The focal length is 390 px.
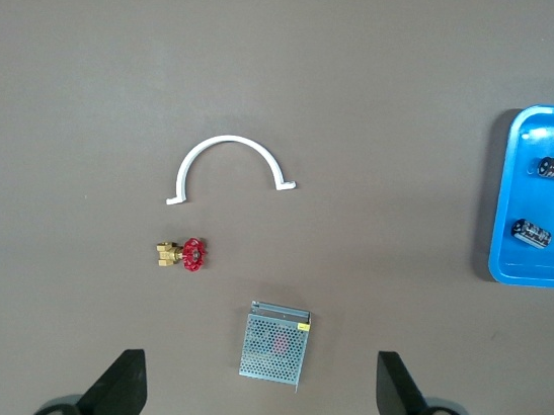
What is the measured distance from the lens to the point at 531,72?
0.564 m

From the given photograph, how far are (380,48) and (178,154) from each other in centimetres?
34.1

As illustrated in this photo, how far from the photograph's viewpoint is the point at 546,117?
1.809 ft

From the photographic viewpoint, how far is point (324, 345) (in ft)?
2.135

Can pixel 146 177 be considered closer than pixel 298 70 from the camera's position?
No

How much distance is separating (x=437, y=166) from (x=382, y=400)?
0.520 m

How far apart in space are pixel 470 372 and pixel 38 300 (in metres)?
0.750

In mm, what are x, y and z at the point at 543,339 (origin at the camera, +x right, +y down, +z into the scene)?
(438, 217, 620)

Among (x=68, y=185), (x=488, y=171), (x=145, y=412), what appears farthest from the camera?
(x=145, y=412)

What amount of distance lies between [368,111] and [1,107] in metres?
0.574

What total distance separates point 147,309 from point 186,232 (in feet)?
0.509

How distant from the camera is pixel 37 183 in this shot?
25.49 inches

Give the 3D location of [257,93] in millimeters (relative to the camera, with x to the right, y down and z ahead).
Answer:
(-29, -171, 599)

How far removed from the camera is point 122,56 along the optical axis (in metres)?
0.607

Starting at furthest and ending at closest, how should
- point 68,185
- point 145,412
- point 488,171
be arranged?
point 145,412
point 68,185
point 488,171

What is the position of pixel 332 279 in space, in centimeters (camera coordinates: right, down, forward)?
(9.1, 11.8, 63.3)

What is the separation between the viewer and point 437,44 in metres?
0.569

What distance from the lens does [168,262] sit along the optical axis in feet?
2.051

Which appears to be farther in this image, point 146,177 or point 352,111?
point 146,177

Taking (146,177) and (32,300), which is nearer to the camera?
(146,177)

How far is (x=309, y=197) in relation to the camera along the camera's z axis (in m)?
0.616

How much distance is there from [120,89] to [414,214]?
49.4cm

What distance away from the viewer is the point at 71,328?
683 millimetres
